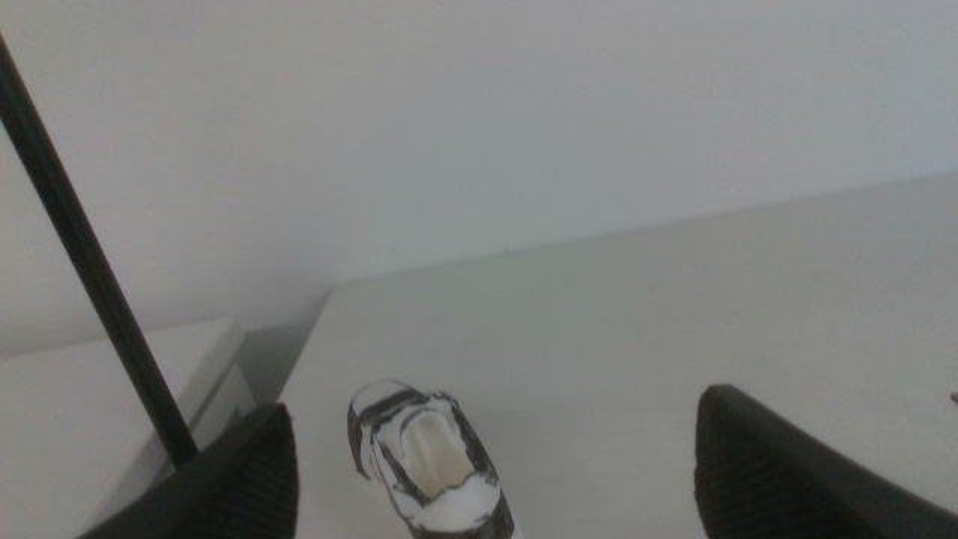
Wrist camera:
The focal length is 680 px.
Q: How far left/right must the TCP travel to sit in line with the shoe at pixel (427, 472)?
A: Around 27 millimetres to the left.
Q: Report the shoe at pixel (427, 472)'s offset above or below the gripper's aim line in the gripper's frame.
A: 123 millimetres down in the wrist view.
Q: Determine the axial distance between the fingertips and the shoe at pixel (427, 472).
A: 146 millimetres in the pointing direction.
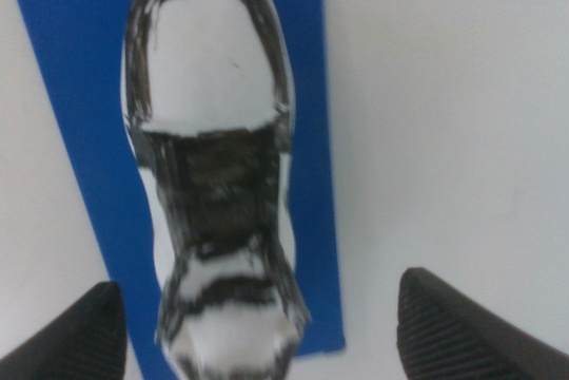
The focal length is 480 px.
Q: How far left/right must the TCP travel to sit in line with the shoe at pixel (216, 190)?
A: Around 14 millimetres to the left.
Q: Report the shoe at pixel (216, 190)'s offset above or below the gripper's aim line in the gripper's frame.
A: 24 millimetres up in the wrist view.
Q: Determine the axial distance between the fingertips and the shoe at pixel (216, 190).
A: 18 millimetres in the pointing direction.
